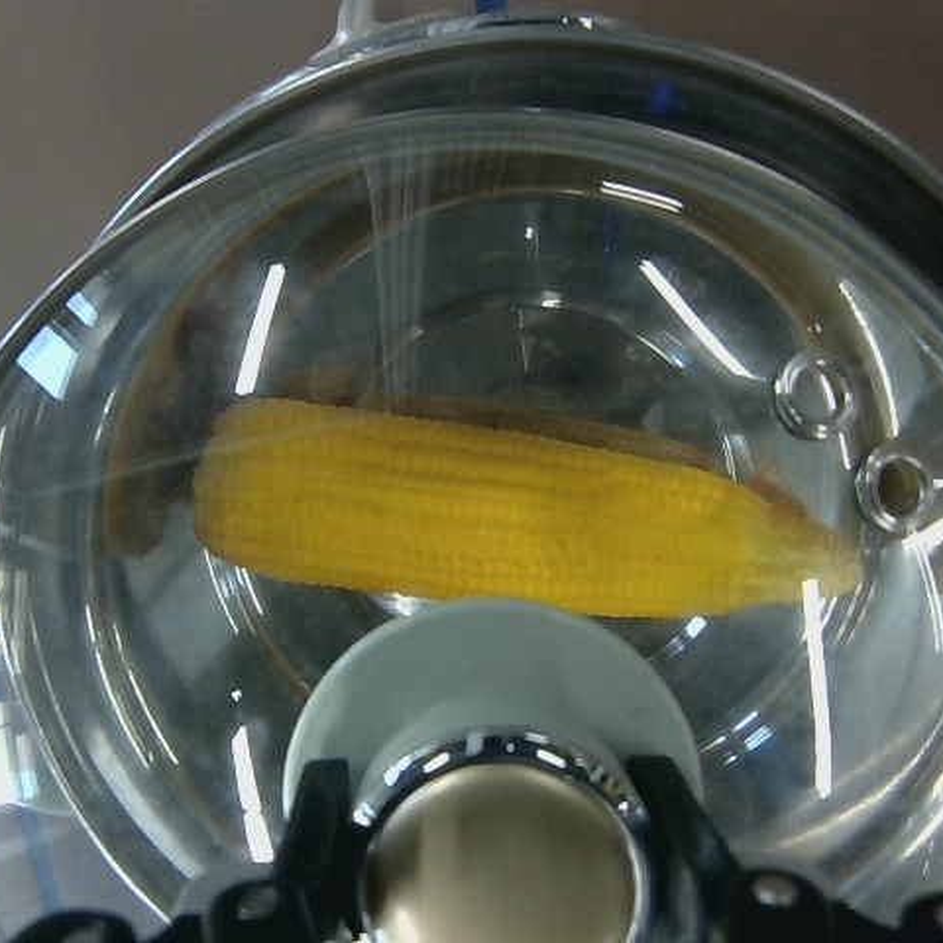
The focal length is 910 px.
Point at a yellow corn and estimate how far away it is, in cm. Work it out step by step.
Location: (332, 496)
Opposite edges: (197, 476), (859, 568)
Apparent size = √((859 - 197)² + (568 - 476)²) = 668 px
True size ≈ 16.9 cm
Depth = focal length · true size / apparent size = 910 · 16.9 / 668 = 23.0 cm
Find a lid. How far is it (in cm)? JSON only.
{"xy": [564, 358], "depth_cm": 24.4}
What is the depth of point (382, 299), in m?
0.233
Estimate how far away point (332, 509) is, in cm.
23.7
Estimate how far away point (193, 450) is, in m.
0.229
